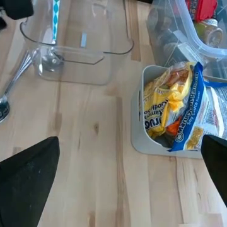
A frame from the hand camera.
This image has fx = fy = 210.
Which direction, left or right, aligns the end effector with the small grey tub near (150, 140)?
Right, no doubt.

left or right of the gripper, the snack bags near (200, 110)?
Right!

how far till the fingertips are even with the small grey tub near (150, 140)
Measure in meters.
0.173 m in the pointing direction.

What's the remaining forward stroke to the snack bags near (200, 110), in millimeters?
178 mm along the approach axis.

